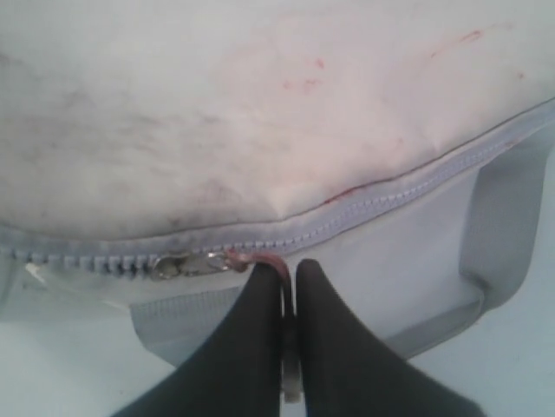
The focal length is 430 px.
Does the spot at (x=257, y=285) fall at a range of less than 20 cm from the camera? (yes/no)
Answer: yes
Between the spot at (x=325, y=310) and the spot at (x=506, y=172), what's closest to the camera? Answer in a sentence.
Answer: It's the spot at (x=325, y=310).
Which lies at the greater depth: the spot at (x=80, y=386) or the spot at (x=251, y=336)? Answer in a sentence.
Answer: The spot at (x=80, y=386) sits farther back.
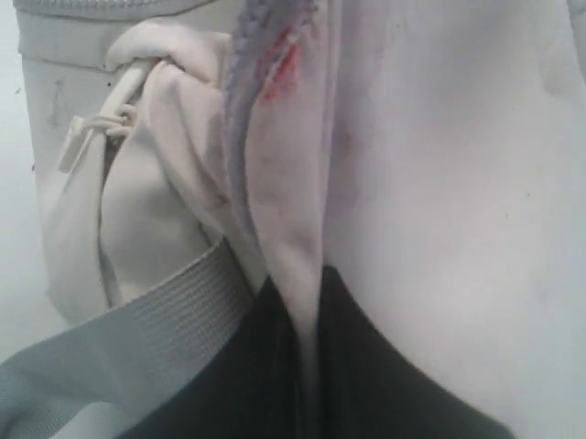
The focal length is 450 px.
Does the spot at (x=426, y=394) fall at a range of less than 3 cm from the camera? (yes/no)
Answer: no
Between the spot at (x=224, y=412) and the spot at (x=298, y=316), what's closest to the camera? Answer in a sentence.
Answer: It's the spot at (x=224, y=412).
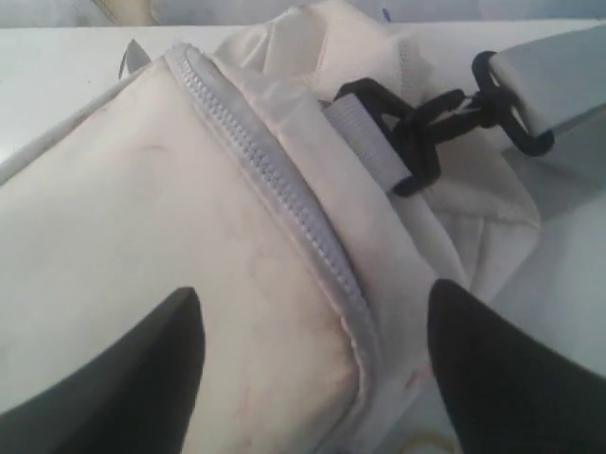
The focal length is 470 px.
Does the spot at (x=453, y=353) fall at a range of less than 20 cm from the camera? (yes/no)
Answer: yes
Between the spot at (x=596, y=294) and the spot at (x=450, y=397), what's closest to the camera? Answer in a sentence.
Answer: It's the spot at (x=450, y=397).
